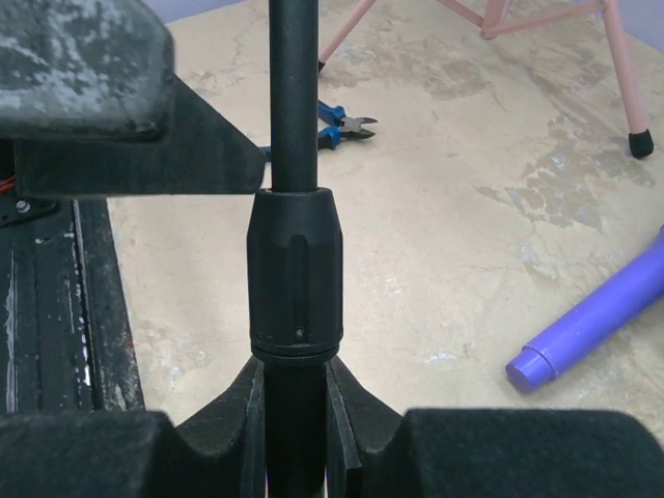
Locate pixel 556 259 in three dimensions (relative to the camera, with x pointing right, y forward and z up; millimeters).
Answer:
(201, 416, -10)

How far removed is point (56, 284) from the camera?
0.420 metres

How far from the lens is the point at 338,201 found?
0.469 metres

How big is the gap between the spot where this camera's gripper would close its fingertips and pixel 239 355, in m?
0.243

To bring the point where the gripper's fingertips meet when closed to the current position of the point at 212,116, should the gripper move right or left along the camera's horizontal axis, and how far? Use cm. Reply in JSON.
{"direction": "left", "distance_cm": 2.3}

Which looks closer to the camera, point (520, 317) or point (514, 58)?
point (520, 317)

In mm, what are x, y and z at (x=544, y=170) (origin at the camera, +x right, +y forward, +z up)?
(220, 482, 82)

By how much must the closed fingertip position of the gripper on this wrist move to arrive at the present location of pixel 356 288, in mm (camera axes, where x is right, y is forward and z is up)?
(33, 261, 2)

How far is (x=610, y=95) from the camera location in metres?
0.549

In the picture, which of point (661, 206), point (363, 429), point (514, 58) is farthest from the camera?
point (514, 58)

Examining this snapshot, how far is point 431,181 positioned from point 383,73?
7.97 inches

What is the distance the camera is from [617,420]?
0.113ft

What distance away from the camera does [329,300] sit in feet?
0.354

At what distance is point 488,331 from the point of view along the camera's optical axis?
0.377m

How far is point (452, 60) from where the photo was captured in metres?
0.608

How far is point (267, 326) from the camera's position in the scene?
107mm

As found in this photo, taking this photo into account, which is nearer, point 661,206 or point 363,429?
point 363,429

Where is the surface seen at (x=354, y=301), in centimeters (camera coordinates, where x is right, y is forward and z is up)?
(1.9, 39.8, -4.6)

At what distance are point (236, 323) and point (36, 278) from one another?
21.3cm

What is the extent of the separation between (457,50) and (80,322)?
0.569 metres

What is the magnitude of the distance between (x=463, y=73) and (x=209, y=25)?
1.317 feet

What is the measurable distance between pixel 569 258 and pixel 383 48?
1.277 ft

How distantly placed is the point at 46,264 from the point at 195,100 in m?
0.399

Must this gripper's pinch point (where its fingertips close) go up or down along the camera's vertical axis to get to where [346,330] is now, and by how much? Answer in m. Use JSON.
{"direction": "down", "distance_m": 0.031}

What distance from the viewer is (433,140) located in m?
0.517

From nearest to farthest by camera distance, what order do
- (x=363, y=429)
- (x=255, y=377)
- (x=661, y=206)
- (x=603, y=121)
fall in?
(x=363, y=429) < (x=255, y=377) < (x=661, y=206) < (x=603, y=121)

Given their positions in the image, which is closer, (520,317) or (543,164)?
(520,317)
